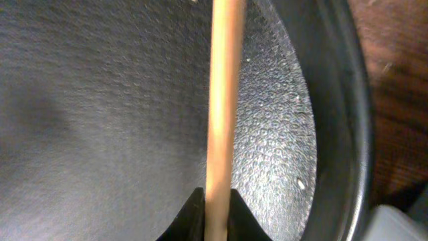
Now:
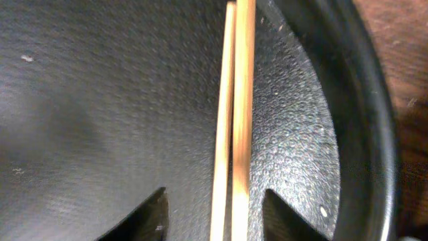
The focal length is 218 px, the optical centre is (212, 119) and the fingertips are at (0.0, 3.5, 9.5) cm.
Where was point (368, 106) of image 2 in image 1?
[342, 68]
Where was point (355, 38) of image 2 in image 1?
out of view
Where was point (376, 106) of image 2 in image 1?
[351, 66]
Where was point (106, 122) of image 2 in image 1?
[78, 109]
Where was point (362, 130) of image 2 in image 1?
[338, 95]
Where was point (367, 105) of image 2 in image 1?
[342, 67]
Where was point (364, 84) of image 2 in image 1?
[341, 41]
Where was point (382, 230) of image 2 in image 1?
[357, 199]
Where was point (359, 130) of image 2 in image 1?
[335, 96]
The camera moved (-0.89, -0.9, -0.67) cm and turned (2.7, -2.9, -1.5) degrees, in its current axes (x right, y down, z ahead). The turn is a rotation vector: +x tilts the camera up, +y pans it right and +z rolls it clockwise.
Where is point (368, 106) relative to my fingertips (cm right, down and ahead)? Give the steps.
Match in image 1: (342, 68)
Lens distortion: small
Without the rotation = (342, 68) rotated by (-2.7, 2.9, 1.5) degrees = (357, 81)
Shift in y = 81 - 106 = -25 px
Pixels from centre = 81 - 119 = -38 px
Depth = (focal length * move down - pixels from centre * move ahead) / shift = (218 * (-0.9) - (-38) * (-0.67)) / (-25) = (-196.2 - 25.46) / (-25) = -221.66 / (-25) = 8.9 cm
Right of the camera = (x - centre x) * depth / focal length = (368 - 212) * 8.9 / 218 = 6.4 cm
Down from the camera = (y - centre y) * depth / focal length = (106 - 119) * 8.9 / 218 = -0.5 cm
Offset = (right, down, depth) - fingertips = (6.4, -0.5, 8.9) - (0.0, 3.5, 9.5) = (6.4, -4.0, -0.6) cm
Is that point where the fingertips would close? no
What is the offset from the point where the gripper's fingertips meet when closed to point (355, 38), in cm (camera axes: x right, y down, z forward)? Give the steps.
Match in image 1: out of view, so can't triangulate
Estimated depth ~ 8.3 cm
Right of the camera ~ 5.6 cm
Down from the camera ~ -3.2 cm
Offset = (right, down, depth) - fingertips = (5.6, -3.2, 8.3) - (0.0, 3.5, 9.5) = (5.6, -6.7, -1.2) cm
Is that point where the fingertips would close? no
